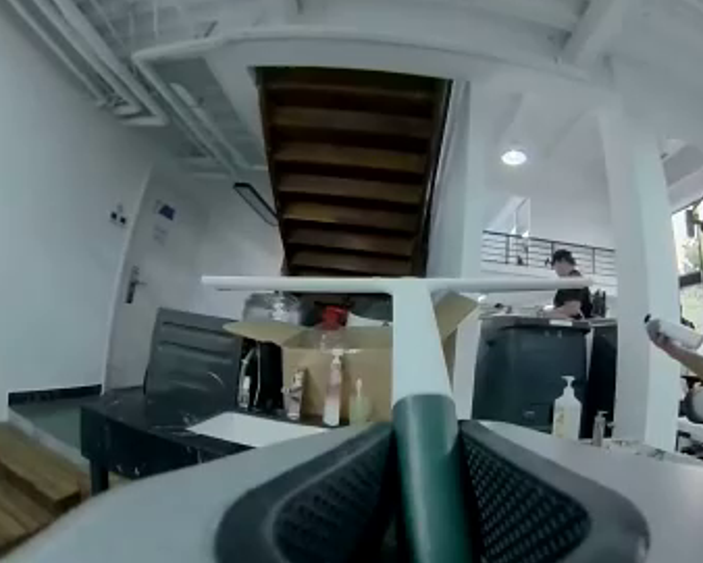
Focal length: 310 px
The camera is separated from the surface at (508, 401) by 131 cm.
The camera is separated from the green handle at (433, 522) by 7 cm.
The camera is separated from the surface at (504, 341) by 140 cm.
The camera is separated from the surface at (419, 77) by 182 cm.
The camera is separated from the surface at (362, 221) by 266 cm.
